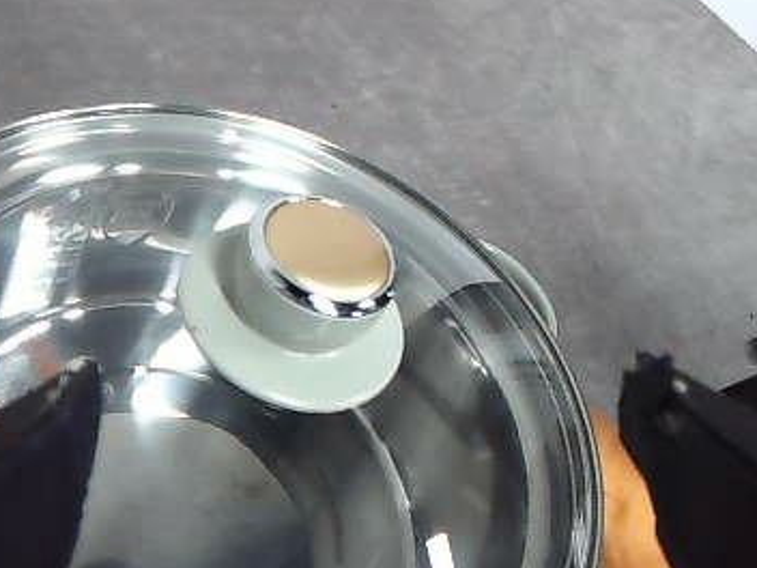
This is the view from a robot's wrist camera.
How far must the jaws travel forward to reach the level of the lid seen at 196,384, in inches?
9.5 inches
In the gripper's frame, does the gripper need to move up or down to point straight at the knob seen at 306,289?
down
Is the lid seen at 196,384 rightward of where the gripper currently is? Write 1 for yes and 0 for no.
0
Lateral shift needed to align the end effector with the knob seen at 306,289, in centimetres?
left: 1.6 centimetres
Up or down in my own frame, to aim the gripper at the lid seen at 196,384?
down
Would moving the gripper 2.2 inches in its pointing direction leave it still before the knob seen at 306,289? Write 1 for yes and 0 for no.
1
